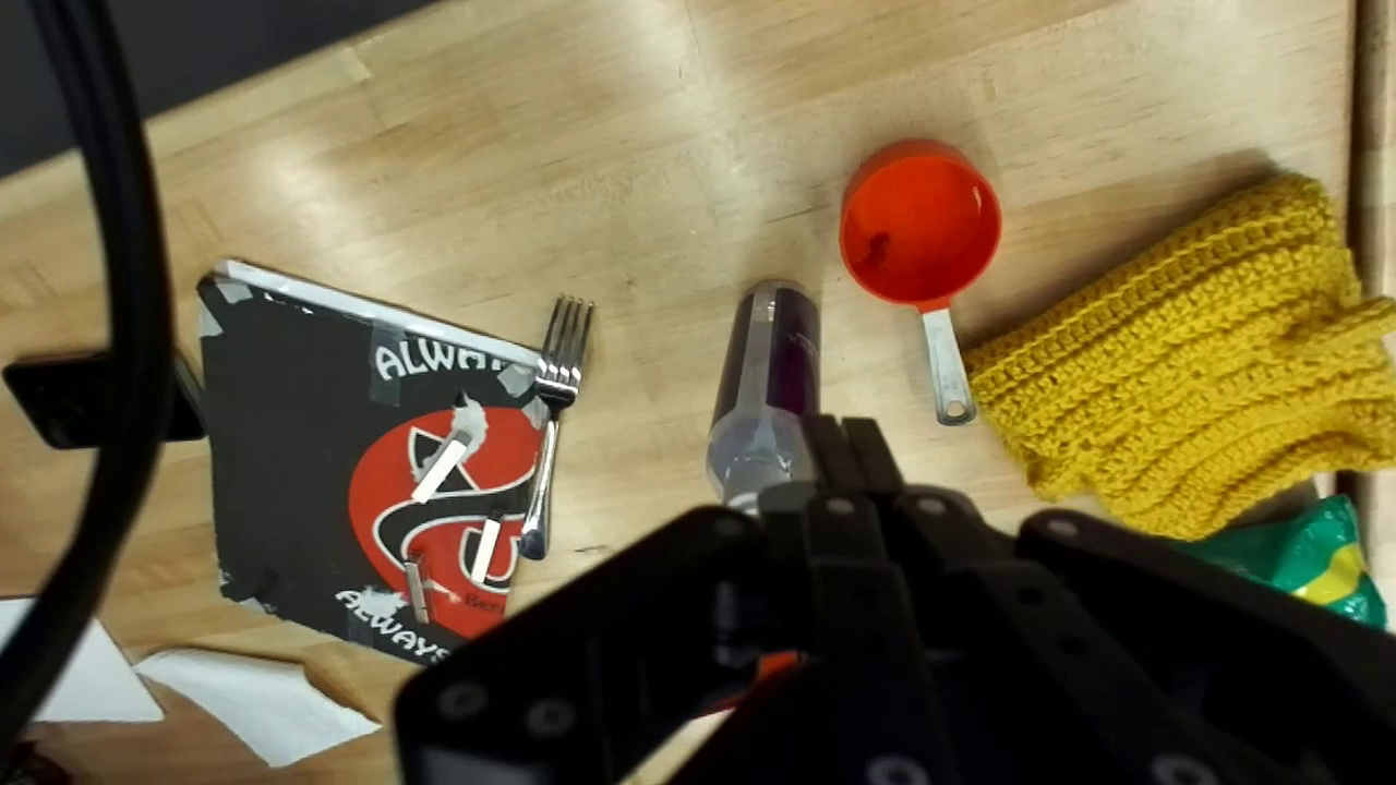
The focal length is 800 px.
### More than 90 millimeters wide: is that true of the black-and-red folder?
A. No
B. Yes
B

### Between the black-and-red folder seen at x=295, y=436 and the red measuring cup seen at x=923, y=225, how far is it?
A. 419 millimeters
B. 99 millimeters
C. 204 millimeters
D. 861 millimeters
A

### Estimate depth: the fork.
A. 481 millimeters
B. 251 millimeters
A

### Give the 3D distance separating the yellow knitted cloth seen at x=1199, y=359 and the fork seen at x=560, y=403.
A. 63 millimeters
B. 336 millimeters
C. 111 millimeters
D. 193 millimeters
B

